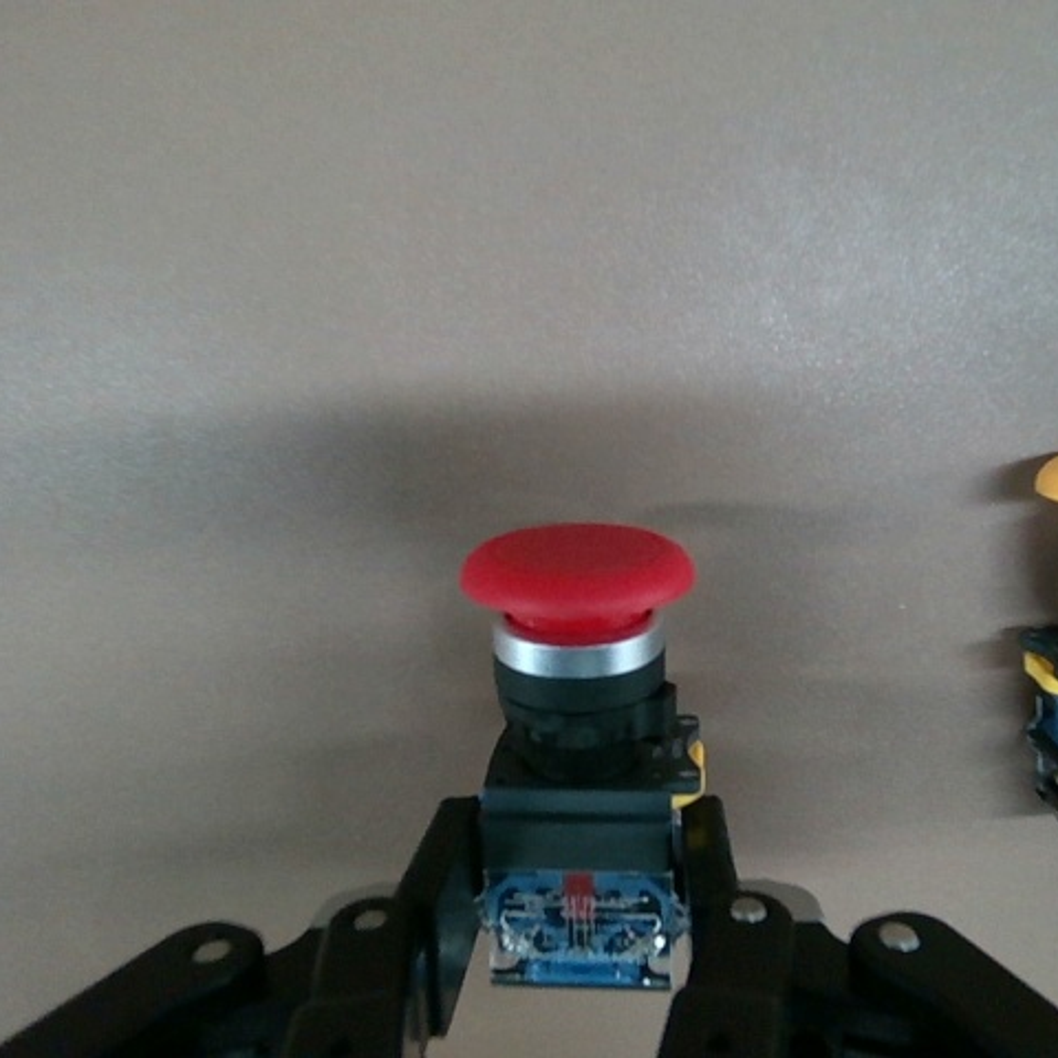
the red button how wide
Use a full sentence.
From the image, the width of the red button is estimated at 1.5 inches.

